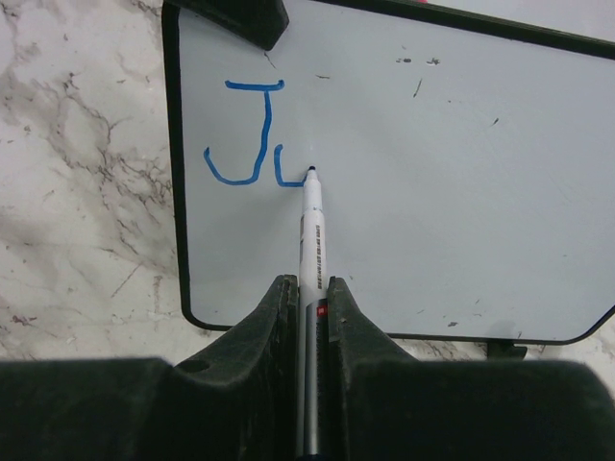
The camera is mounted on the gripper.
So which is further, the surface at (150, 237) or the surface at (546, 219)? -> The surface at (150, 237) is further.
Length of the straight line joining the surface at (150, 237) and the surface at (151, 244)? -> It comes to 0.5 centimetres.
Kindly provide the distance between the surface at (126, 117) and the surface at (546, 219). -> ~30.2 centimetres
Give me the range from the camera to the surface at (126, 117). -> About 32.8 centimetres from the camera.
